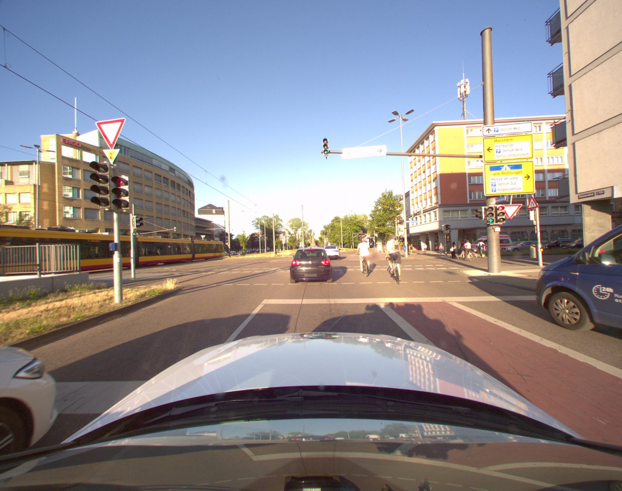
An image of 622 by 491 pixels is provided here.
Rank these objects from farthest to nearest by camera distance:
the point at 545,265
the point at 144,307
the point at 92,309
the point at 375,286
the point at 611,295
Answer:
the point at 375,286, the point at 144,307, the point at 92,309, the point at 545,265, the point at 611,295

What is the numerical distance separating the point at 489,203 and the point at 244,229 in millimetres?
47166

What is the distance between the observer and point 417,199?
50206 mm

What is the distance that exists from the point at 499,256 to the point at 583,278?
21.6 metres

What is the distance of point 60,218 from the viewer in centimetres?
3967

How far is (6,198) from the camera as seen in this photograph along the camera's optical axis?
44.0 m

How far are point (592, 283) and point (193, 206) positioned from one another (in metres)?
90.0

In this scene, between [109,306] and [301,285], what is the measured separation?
548cm

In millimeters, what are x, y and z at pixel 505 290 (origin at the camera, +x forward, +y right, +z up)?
(7378, 6034, -1448)

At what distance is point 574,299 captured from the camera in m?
4.04

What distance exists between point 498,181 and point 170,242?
3290 cm

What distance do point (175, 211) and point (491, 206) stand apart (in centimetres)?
7267

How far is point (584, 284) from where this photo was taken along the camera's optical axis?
12.6 ft

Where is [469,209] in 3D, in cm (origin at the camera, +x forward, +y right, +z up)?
(4041, 2686, 596)

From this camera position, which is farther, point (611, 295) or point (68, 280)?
point (68, 280)

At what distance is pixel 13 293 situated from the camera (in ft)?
23.1

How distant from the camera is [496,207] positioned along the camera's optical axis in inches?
1586

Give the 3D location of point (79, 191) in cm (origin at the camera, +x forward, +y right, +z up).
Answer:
(4210, -4269, 938)

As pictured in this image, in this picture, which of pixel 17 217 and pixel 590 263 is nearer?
pixel 590 263

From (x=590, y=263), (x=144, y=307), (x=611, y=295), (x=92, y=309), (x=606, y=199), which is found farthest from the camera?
(x=606, y=199)

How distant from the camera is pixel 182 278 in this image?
12.0 metres

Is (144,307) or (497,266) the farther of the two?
(497,266)

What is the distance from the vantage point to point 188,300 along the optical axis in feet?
21.7
